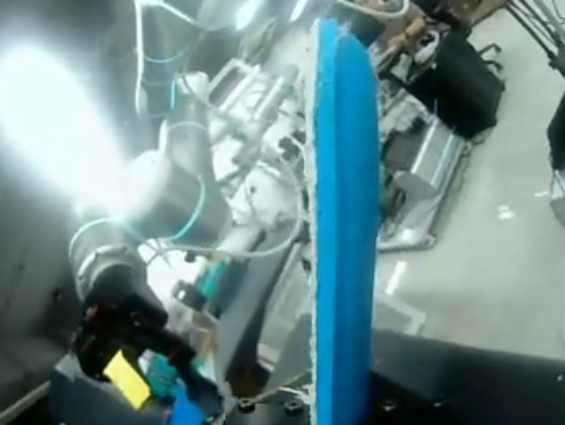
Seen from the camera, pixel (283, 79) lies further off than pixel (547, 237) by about 89 cm.
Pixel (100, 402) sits 146 cm from the camera.
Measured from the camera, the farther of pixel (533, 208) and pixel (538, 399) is pixel (533, 208).
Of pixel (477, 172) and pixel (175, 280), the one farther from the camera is pixel (175, 280).
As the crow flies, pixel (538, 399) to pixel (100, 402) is 195 cm.
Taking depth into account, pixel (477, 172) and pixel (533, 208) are 59 cm apart.
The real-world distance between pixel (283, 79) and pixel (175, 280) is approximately 443 cm.
